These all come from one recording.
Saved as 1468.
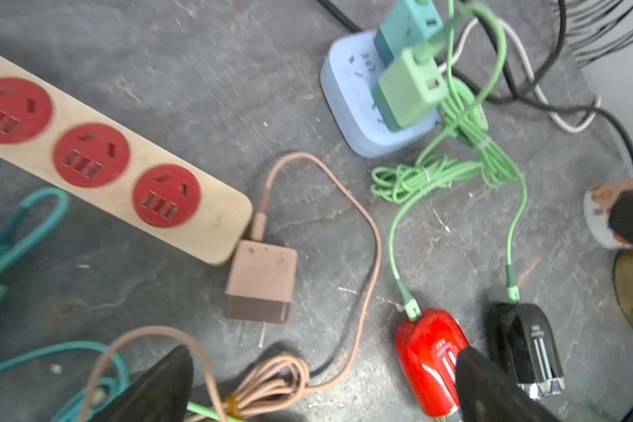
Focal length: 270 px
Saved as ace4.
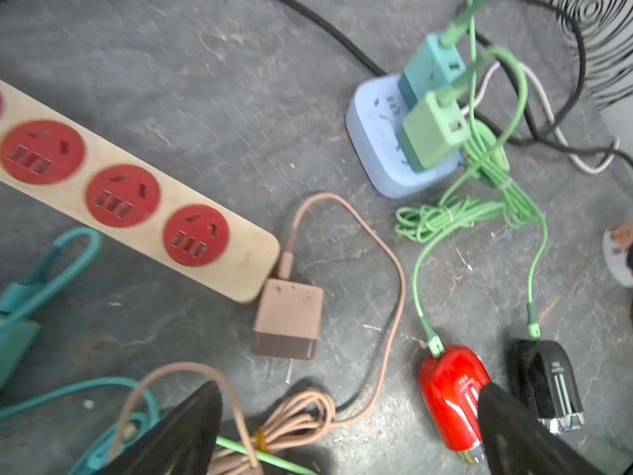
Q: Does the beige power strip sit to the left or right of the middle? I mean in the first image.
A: left
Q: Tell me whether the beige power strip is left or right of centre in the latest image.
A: left
